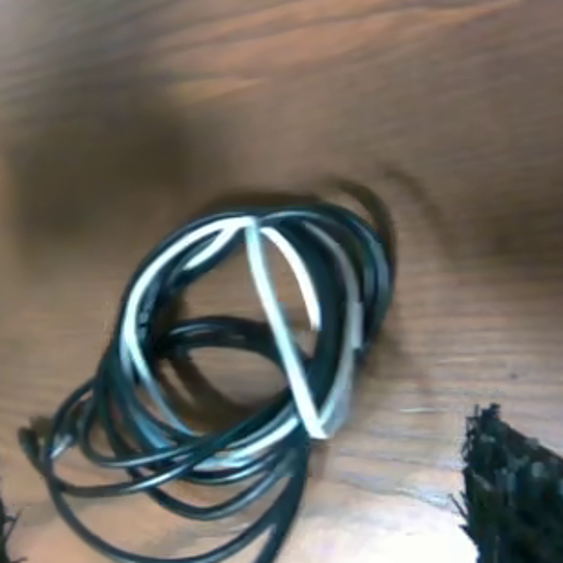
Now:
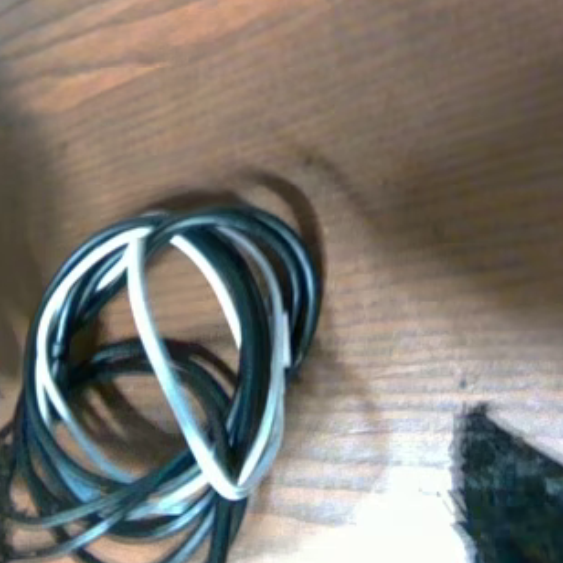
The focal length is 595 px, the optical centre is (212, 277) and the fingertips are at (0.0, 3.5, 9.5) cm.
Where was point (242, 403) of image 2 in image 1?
[315, 374]
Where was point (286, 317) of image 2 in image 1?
[359, 305]
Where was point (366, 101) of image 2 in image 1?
[447, 128]
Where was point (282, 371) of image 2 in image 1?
[352, 351]
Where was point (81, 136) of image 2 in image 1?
[180, 136]
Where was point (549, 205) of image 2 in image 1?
out of view
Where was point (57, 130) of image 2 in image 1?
[158, 129]
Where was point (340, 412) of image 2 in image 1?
[400, 393]
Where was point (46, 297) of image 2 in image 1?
[139, 271]
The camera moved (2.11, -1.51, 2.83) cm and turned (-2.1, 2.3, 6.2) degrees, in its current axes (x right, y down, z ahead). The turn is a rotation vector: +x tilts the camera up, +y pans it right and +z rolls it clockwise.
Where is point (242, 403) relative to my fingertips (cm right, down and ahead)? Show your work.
Same point in image 1: (315, 374)
Lens distortion: small
Without the rotation = (315, 374) rotated by (2.1, -2.3, -6.2) degrees = (299, 341)
Disparity in y = 341 − 403 = -62 px
Pixels from centre = 341 − 277 = 64 px
Depth = (focal length × move down − pixels from centre × move ahead) ÷ disparity = (595 × (-1.51) − 64 × 2.83) ÷ (-62) = (-898.45 − 181.12) ÷ (-62) = -1079.57 ÷ (-62) = 17.4 cm
Right of the camera = (x − centre x) × depth ÷ focal length = (242 − 212) × 17.4 ÷ 595 = 0.9 cm
Down from the camera = (y − centre y) × depth ÷ focal length = (403 − 277) × 17.4 ÷ 595 = 3.7 cm
From the fingertips = (right, down, depth) − fingertips = (0.9, 3.7, 17.4) − (0.0, 3.5, 9.5) = (0.9, 0.2, 7.9) cm
Between the fingers? no
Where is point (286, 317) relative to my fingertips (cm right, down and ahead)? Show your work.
Same point in image 1: (359, 305)
Lens distortion: small
Without the rotation = (359, 305) rotated by (2.1, -2.3, -6.2) degrees = (335, 268)
Disparity in x = 335 − 286 = 49 px
Pixels from centre = 335 − 212 = 123 px
Depth = (focal length × move right − pixels from centre × move ahead) ÷ disparity = (595 × 2.11 − 123 × 2.83) ÷ 49 = (1255.45 − 348.09) ÷ 49 = 907.36 ÷ 49 = 18.5 cm
Right of the camera = (x − centre x) × depth ÷ focal length = (286 − 212) × 18.5 ÷ 595 = 2.3 cm
Down from the camera = (y − centre y) × depth ÷ focal length = (317 − 277) × 18.5 ÷ 595 = 1.2 cm
From the fingertips = (right, down, depth) − fingertips = (2.3, 1.2, 18.5) − (0.0, 3.5, 9.5) = (2.3, -2.3, 9.0) cm
Between the fingers? no
